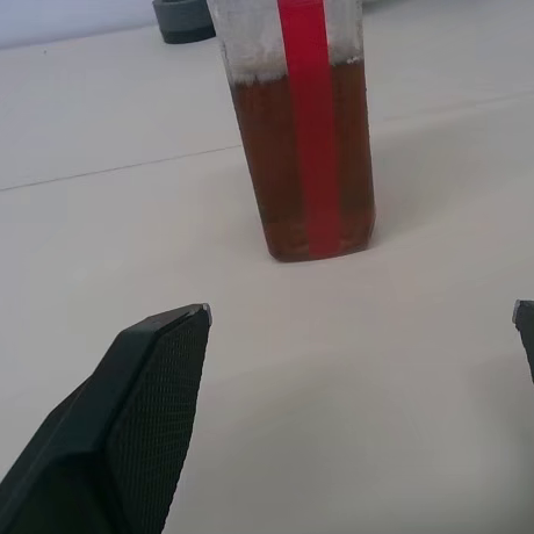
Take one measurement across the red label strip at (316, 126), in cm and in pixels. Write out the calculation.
True span ≈ 1.3 cm
Edge pixels: (295, 129), (334, 124)
Apparent span = √((334 - 295)² + (129 - 124)²) = 39 px
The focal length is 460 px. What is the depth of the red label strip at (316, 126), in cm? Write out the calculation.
Distance from the camera = focal length × true span / apparent span = 460 × 1.3 / 39 = 15.3 cm
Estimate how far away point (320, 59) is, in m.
0.139
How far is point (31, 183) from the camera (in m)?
0.254
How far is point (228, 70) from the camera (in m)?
0.140
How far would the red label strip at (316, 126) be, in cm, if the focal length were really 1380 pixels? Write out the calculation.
Distance from the camera = focal length × true span / apparent span = 1380 × 1.3 / 39 = 46.0 cm
